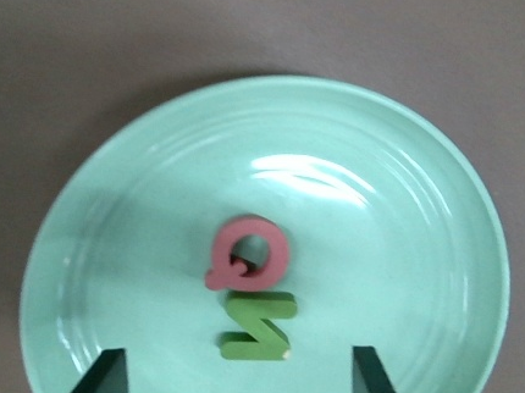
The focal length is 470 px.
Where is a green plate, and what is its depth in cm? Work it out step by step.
Position in the image: (414, 203)
Edges: (23, 279), (509, 279)
Size in pixels = 509 - 23 = 486 px
Actual size: about 18.9 cm
Distance = focal length * actual size / size in pixels = 470 * 18.9 / 486 = 18.3 cm
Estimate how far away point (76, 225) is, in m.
0.173
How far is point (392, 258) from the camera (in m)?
0.208
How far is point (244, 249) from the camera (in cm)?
19.9
